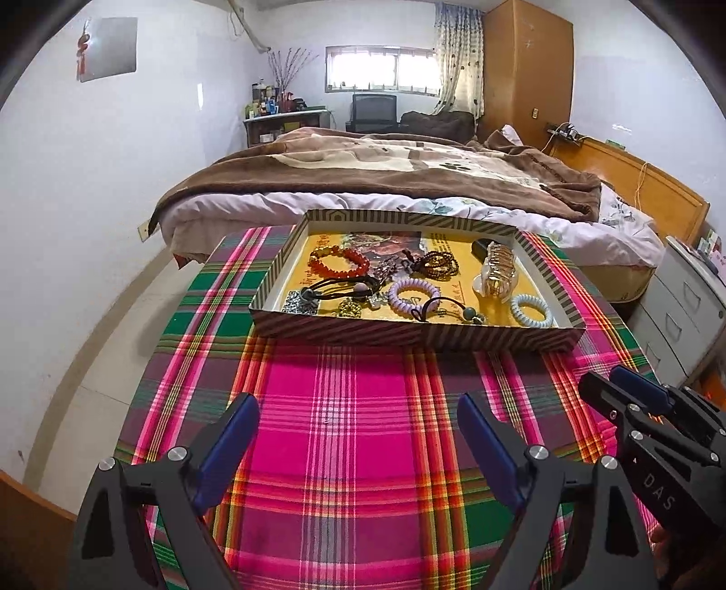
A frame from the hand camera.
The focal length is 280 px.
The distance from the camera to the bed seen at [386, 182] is 75 cm.
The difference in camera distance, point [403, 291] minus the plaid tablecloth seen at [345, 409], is 9 cm.
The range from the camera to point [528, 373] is 22 cm.
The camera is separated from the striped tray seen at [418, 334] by 23 cm.
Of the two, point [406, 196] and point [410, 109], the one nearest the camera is point [406, 196].
